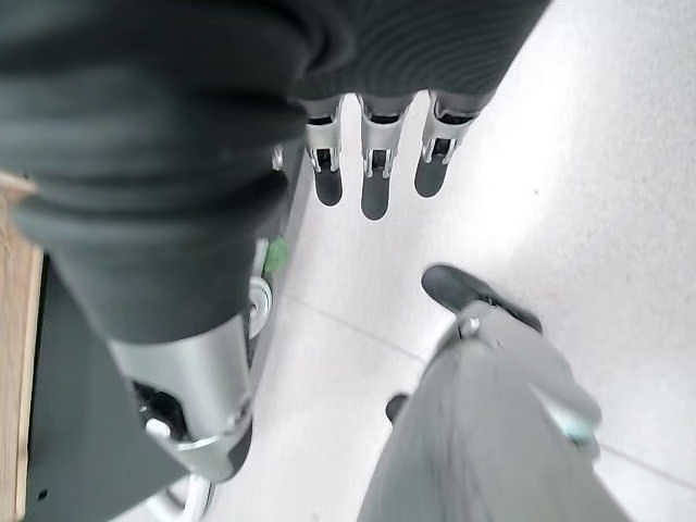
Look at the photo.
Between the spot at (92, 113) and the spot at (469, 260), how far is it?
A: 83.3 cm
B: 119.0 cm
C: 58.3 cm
C
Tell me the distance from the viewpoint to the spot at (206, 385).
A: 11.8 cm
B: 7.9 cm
B
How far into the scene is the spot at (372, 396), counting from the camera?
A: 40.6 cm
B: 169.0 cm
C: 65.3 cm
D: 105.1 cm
C
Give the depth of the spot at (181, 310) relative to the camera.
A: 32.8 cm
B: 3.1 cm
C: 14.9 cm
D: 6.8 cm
D
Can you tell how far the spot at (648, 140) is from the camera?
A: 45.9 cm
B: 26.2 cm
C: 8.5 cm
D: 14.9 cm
A
